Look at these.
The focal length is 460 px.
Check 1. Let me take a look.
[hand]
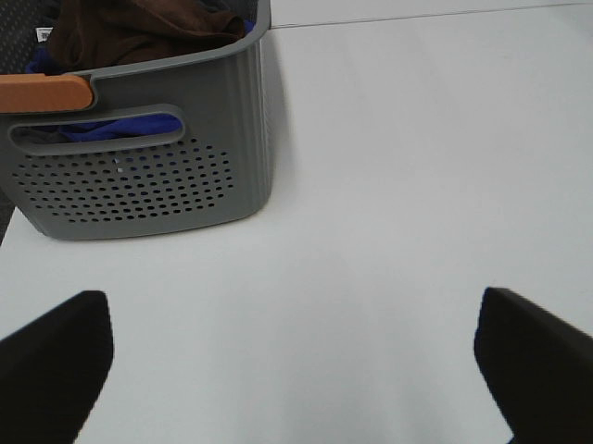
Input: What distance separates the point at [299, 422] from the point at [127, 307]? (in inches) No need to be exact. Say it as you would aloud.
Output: seven inches
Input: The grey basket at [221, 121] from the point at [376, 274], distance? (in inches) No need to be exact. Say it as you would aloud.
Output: eight inches
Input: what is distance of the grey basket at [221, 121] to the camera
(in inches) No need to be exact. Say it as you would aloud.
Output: fourteen inches
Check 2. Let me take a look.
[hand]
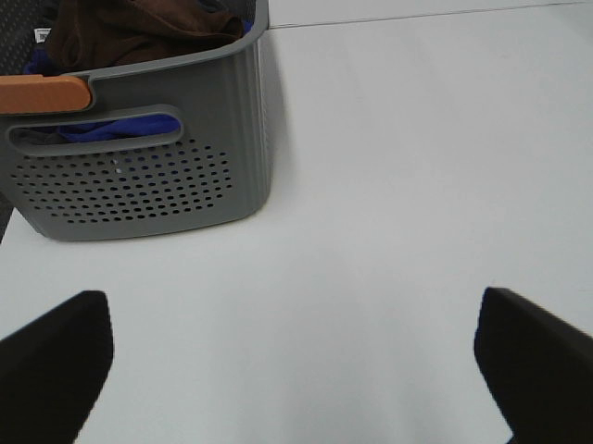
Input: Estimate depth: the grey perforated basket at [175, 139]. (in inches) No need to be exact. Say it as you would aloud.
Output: fourteen inches
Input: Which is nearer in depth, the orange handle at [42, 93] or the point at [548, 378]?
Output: the point at [548, 378]
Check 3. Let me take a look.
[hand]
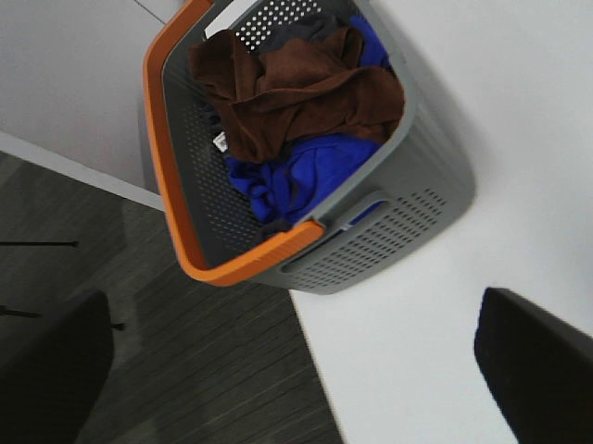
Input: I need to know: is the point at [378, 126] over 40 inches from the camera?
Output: no
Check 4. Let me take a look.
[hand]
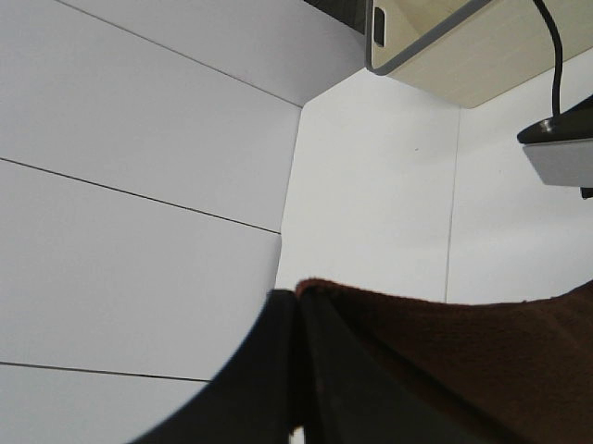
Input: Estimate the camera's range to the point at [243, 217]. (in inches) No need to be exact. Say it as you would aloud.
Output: forty-six inches
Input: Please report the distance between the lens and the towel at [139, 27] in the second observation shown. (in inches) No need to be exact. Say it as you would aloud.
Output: eighteen inches
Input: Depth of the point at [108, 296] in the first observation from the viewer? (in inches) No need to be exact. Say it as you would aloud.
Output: sixteen inches
